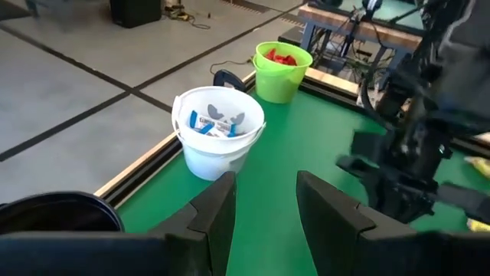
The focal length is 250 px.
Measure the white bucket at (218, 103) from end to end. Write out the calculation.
Actual size ≈ 14.8 cm
Edges: (171, 120), (263, 120)
Size in the image = 263 - 171 = 92 px
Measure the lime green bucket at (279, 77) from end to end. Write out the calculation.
Actual size ≈ 16.7 cm
Edges: (272, 102), (286, 44)
Size in the image = sqrt((286 - 272)^2 + (102 - 44)^2) = 60 px
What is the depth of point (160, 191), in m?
0.414
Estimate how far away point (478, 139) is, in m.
0.636
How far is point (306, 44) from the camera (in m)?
1.689
